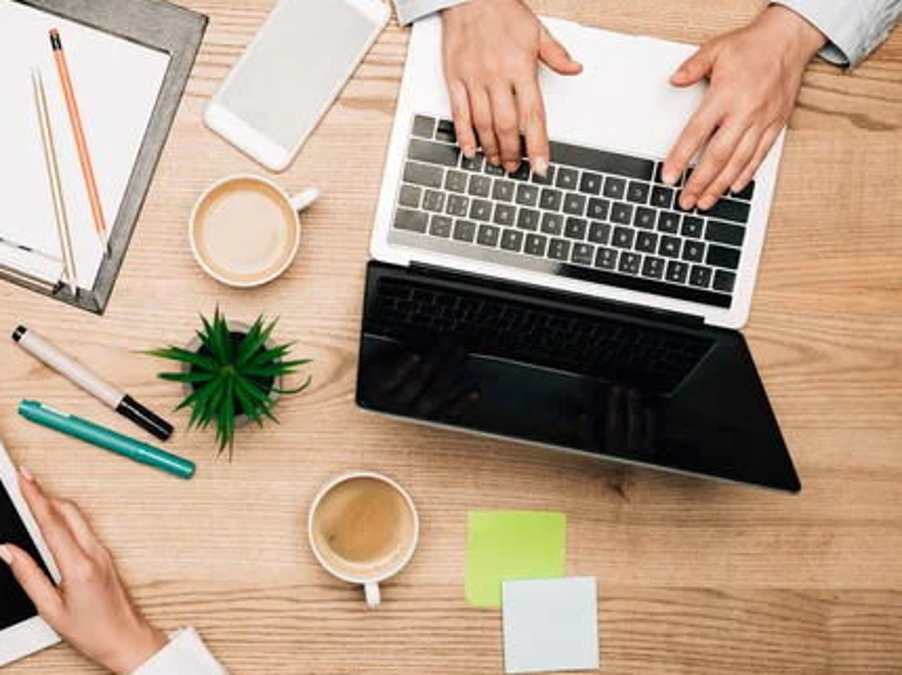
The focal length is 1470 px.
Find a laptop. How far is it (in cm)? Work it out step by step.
Location: (570, 278)
Opposite edges: (402, 85), (793, 493)
Span in pixels = √((793 − 402)² + (493 − 85)²) = 565 px
Actual span ≈ 44.1 cm
Depth = focal length × actual span / span in pixels = 1470 × 44.1 / 565 = 114.7 cm
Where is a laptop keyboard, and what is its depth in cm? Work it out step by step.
Location: (570, 217)
Opposite edges: (402, 183), (739, 251)
Span in pixels = √((739 − 402)² + (251 − 183)²) = 344 px
Actual span ≈ 26.9 cm
Depth = focal length × actual span / span in pixels = 1470 × 26.9 / 344 = 115.0 cm
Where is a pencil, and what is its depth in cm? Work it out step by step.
Location: (80, 137)
Opposite edges: (53, 30), (108, 251)
Span in pixels = √((108 − 53)² + (251 − 30)²) = 228 px
Actual span ≈ 18.1 cm
Depth = focal length × actual span / span in pixels = 1470 × 18.1 / 228 = 116.7 cm
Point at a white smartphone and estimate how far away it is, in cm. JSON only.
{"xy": [297, 64], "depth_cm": 117.3}
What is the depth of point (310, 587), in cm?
118.0
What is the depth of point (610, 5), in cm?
118.0
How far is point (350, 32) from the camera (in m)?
1.174
